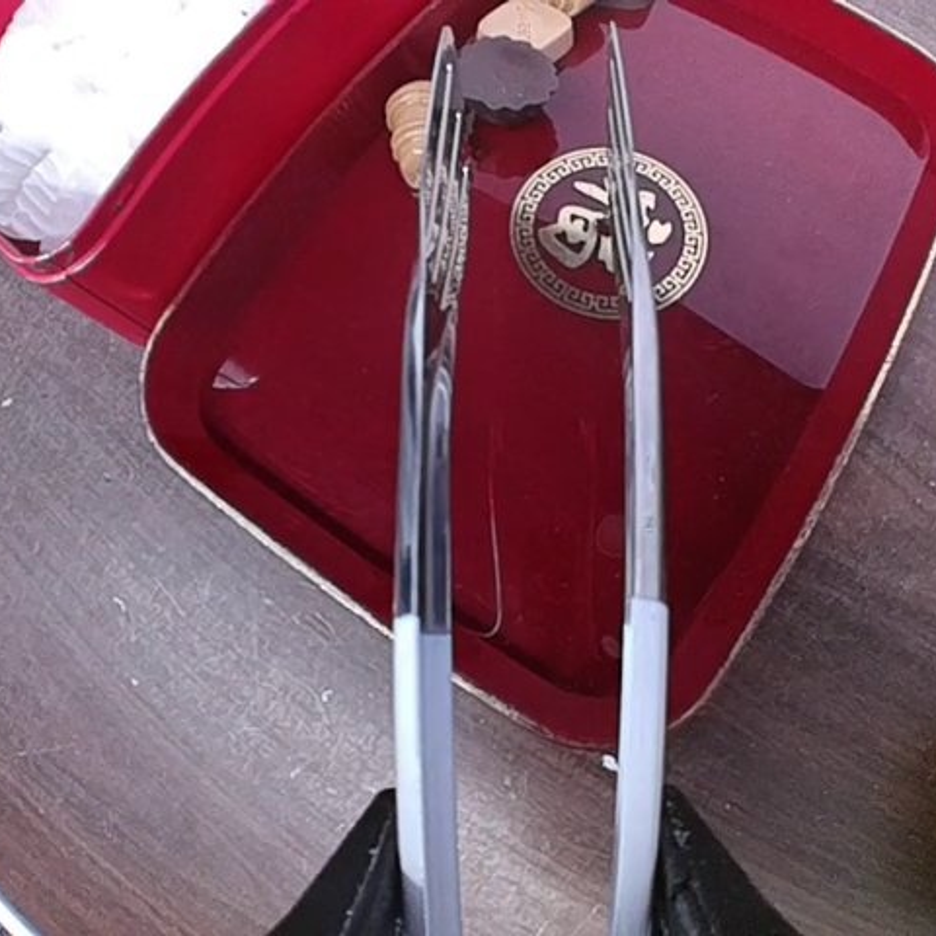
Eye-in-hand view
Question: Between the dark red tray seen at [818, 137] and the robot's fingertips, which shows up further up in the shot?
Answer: The dark red tray seen at [818, 137]

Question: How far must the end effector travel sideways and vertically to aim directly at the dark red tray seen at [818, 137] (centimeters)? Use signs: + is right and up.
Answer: 9.3, 11.0

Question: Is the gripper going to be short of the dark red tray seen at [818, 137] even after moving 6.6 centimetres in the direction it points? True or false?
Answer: True

